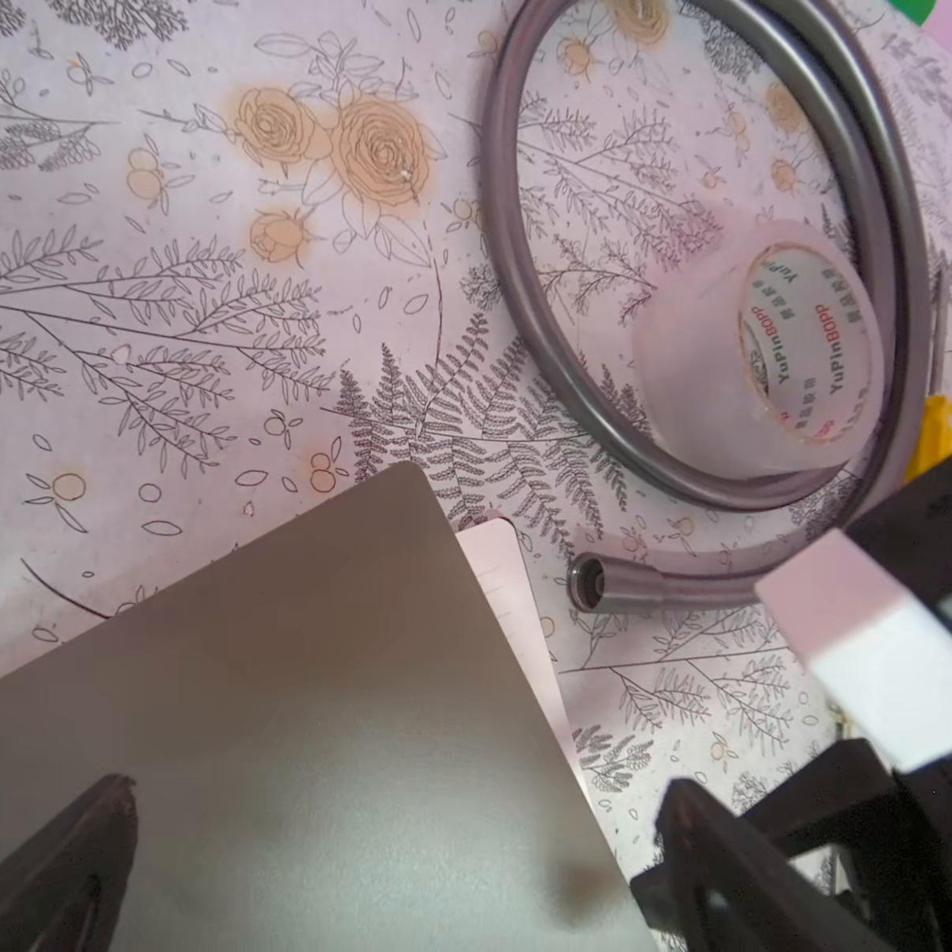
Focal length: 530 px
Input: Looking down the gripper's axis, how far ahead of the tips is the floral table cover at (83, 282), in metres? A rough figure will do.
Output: About 0.12 m
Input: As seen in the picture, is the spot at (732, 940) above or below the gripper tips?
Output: Below
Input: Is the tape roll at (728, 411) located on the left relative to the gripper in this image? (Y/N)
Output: N
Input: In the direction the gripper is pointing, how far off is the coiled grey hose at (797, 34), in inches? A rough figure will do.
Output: About 12 in
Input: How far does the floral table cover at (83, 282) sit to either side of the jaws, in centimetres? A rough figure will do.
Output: 10 cm left
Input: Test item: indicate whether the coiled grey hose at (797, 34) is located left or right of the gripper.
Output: Right
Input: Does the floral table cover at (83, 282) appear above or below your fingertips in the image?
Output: Above
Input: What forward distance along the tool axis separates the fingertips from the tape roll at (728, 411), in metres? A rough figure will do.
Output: About 0.15 m
